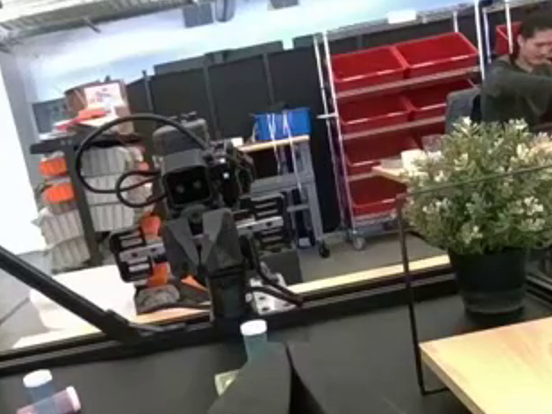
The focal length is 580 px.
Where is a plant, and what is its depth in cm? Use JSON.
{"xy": [484, 208], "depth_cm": 58.3}
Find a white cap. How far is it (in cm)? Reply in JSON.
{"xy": [38, 377], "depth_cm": 58.8}
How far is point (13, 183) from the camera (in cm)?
498.6
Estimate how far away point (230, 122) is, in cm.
415.8
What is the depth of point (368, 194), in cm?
427.3
